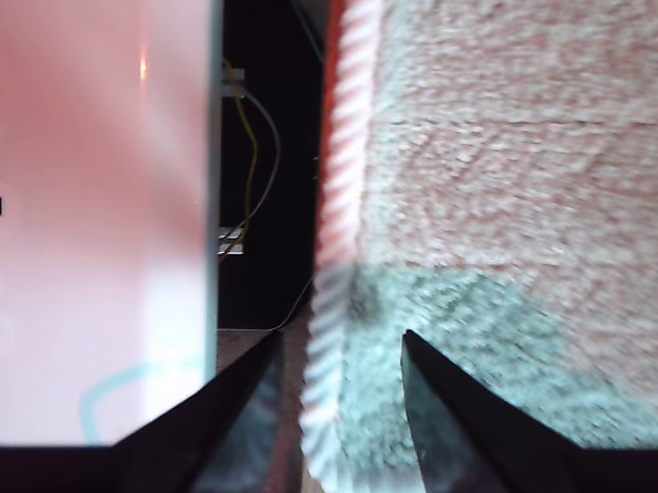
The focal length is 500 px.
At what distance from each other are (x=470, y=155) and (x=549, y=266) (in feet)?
0.134

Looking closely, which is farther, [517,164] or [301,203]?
[301,203]

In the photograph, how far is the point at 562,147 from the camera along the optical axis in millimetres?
143

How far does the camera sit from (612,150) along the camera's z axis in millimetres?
144

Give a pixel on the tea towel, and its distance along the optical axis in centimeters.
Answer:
(503, 174), 14.3 centimeters

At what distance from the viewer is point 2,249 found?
0.139 meters

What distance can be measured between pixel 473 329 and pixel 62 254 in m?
0.120

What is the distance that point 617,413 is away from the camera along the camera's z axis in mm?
152

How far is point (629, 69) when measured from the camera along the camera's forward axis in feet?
0.464

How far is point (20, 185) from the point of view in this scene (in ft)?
0.453

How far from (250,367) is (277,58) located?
727 mm

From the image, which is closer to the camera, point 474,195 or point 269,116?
point 474,195

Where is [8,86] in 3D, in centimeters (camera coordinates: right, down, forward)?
(-8.6, -4.3, 13.5)

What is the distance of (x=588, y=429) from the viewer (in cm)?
15.3

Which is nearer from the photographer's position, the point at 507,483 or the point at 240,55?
the point at 507,483

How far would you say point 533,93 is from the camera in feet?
0.463

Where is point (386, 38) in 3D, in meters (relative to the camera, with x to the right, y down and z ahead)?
(0.016, -0.059, 0.141)

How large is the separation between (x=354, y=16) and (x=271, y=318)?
0.690 metres
